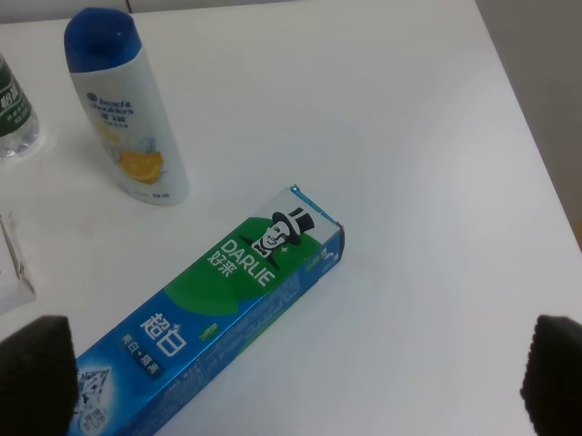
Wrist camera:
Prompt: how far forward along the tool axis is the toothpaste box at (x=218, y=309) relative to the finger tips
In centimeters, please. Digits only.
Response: 21.8

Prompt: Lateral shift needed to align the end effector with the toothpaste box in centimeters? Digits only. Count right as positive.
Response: -4.5

